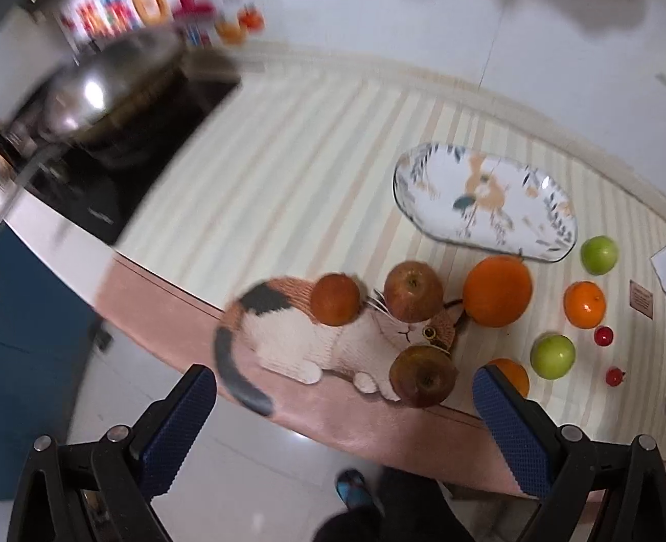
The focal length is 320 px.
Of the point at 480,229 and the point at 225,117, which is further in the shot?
the point at 225,117

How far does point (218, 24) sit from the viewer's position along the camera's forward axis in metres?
0.477

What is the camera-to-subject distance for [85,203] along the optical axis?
437 mm

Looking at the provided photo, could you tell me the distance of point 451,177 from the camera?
39.3 cm

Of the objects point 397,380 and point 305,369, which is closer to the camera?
point 397,380

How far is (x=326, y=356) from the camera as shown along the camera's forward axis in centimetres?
32.4

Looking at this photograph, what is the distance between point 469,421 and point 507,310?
12.5 cm

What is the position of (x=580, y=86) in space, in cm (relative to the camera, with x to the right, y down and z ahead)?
(39.3, -29.9, 31.7)

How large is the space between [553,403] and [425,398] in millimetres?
181

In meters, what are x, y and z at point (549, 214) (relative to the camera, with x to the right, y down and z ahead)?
(0.309, -0.082, 0.365)

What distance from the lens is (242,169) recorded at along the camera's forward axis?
0.429 m

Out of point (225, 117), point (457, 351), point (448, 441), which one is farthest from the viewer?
point (225, 117)

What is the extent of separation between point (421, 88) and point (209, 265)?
18.07 inches

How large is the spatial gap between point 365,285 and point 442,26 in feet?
1.379

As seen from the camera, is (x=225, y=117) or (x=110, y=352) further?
(x=110, y=352)

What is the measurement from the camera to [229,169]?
43.2cm

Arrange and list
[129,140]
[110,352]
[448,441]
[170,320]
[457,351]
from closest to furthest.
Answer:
1. [448,441]
2. [457,351]
3. [170,320]
4. [129,140]
5. [110,352]

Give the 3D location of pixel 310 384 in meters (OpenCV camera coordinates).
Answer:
(-0.024, 0.118, 0.314)

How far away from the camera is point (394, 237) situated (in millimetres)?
373

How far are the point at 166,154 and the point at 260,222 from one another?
0.247 m

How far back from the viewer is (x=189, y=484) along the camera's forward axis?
91.4 centimetres

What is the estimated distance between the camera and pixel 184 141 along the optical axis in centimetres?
46.6

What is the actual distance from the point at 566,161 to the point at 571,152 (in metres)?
0.040
